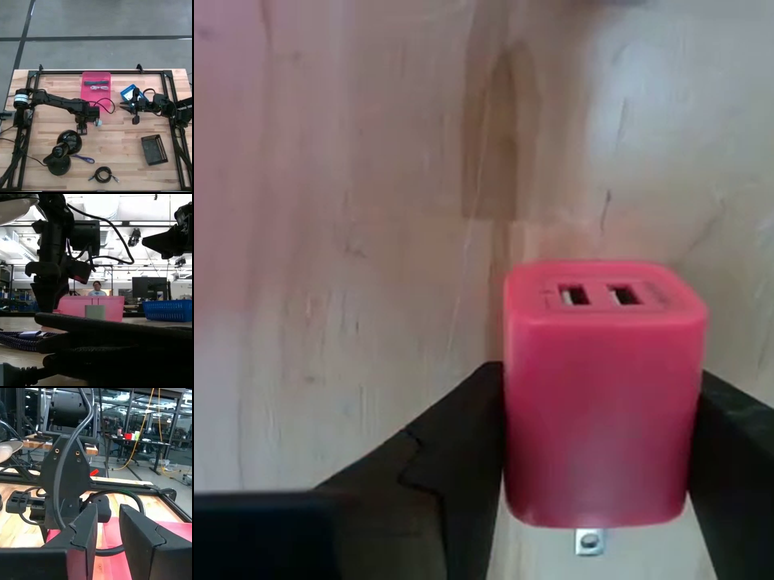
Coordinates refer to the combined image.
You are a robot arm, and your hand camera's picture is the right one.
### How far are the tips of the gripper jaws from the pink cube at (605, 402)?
1.0 inches.

